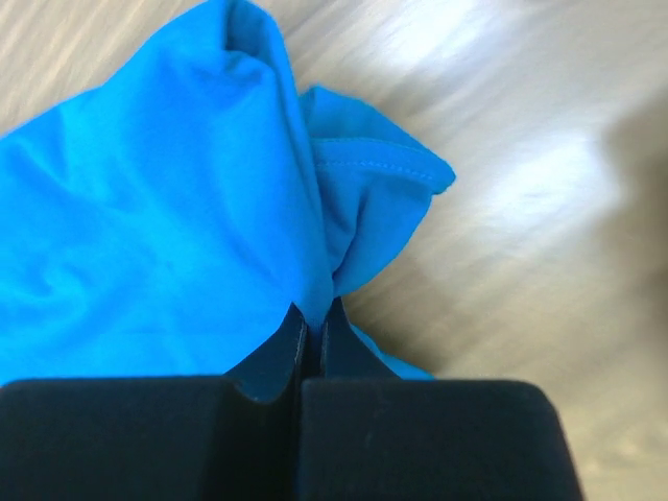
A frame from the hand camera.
Measured from the camera, the surface at <295, 381> is 3 in away.
The surface at <316, 242> lies at a distance from the surface at <381, 57> of about 3 in.
The image puts the surface at <292, 34> at a depth of 6 in.
The image puts the surface at <504, 229> at a depth of 7 in.
